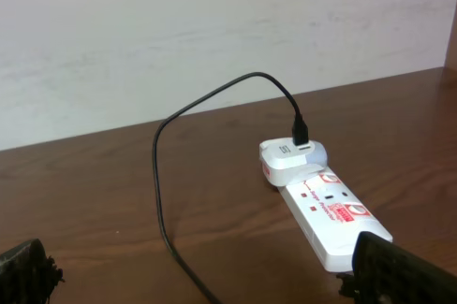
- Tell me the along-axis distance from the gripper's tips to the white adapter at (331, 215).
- About 6.8 inches
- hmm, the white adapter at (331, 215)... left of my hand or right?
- Right
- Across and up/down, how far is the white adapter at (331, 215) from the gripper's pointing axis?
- 5.3 inches to the right, then 4.2 inches down
